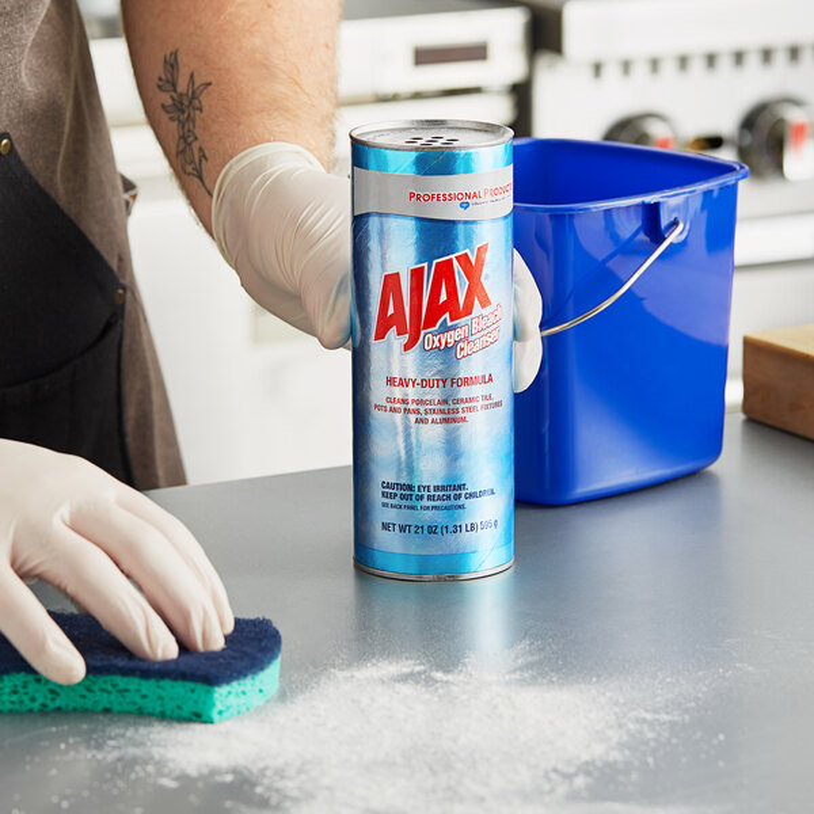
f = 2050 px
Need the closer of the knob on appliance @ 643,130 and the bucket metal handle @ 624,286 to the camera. The bucket metal handle.
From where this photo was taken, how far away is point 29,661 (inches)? About 33.2 inches.
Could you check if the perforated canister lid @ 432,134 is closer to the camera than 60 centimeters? No.
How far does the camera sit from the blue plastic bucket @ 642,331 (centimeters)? About 104.3 centimeters.
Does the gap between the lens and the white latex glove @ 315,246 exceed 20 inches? Yes.
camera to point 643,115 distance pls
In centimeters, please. About 177.5 centimeters.
